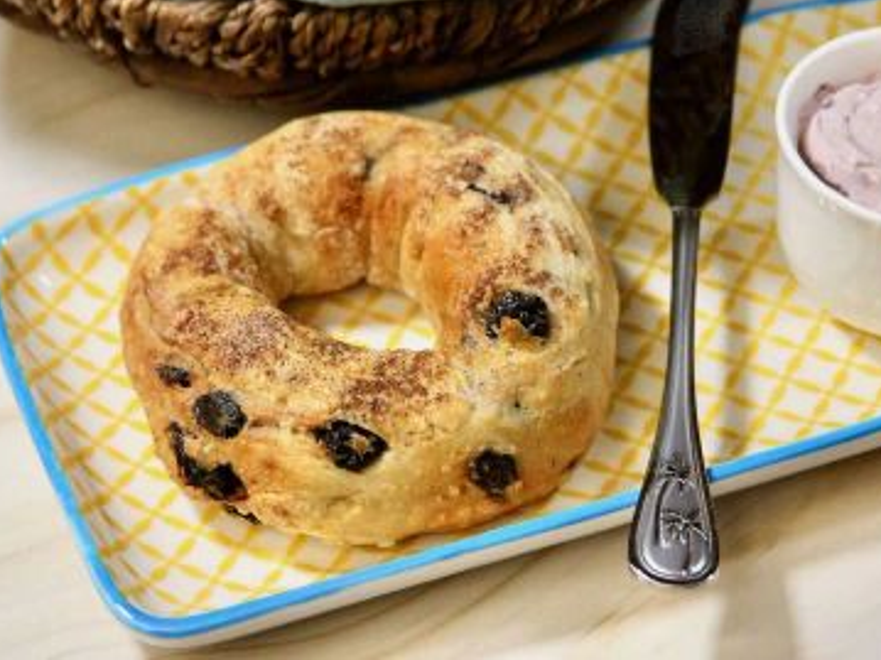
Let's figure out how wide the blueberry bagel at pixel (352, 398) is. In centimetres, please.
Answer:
10.3 cm
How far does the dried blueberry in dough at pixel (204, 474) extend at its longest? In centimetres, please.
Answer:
2.0 cm
